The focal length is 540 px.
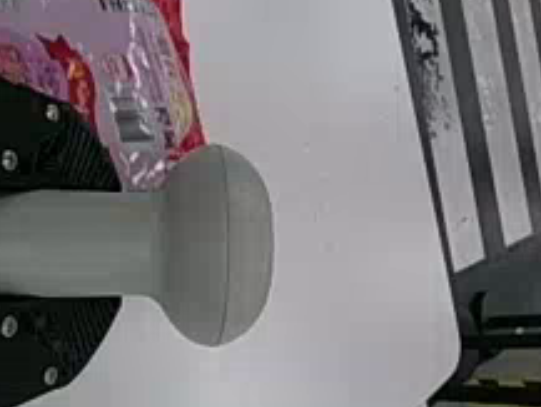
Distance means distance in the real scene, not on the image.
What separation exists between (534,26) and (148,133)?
4.65 meters

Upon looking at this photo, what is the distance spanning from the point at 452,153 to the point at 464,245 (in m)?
0.45

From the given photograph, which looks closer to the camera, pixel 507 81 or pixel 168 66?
pixel 168 66

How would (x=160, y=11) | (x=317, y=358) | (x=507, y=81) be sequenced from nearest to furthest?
(x=160, y=11) → (x=317, y=358) → (x=507, y=81)

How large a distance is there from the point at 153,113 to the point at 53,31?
5.5 cm

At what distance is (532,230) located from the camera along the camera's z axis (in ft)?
11.12

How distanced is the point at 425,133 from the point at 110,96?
2.31 metres

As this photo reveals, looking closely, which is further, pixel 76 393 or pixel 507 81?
pixel 507 81

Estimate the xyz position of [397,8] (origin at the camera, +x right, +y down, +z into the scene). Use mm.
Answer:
(555, -846, 2402)

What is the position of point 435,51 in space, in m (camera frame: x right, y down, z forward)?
(0.793, -0.730, 2.632)

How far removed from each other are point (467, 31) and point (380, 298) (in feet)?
9.50

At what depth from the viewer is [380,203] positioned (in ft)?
1.71

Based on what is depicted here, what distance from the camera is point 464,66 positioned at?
2914mm

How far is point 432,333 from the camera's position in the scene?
564 millimetres

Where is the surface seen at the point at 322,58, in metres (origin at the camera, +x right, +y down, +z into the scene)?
(0.047, -0.129, 0.493)

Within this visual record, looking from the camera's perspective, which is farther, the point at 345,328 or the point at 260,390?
the point at 345,328

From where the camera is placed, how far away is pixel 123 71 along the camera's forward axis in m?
0.26

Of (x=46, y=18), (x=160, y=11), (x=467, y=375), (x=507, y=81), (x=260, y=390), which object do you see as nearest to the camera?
(x=46, y=18)

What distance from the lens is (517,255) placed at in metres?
3.10

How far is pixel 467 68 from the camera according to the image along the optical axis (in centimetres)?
293.1

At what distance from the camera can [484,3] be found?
3313 mm

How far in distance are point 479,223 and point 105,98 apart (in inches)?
107.81

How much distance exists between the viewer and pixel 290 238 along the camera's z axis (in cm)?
41.8
